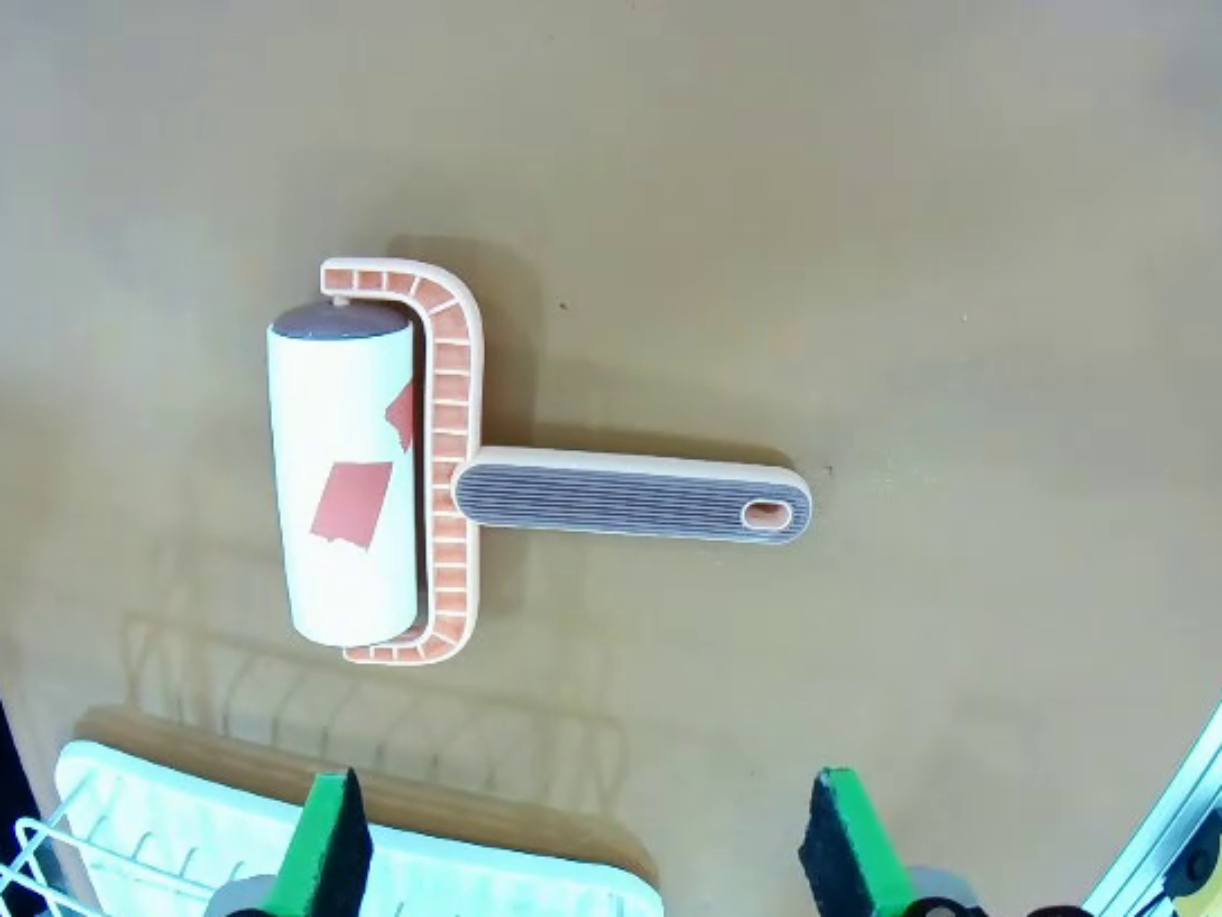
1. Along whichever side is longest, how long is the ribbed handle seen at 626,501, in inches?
Judging from the image, the ribbed handle seen at 626,501 is about 4.4 in long.
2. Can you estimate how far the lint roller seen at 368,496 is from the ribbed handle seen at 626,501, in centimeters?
The segment joining the ribbed handle seen at 626,501 and the lint roller seen at 368,496 has a length of 7.8 cm.
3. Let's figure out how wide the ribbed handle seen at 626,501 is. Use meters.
The ribbed handle seen at 626,501 has a width of 0.025 m.
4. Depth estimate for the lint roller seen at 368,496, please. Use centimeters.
The depth of the lint roller seen at 368,496 is 23.5 cm.
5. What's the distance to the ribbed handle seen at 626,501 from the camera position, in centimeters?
The depth of the ribbed handle seen at 626,501 is 24.9 cm.
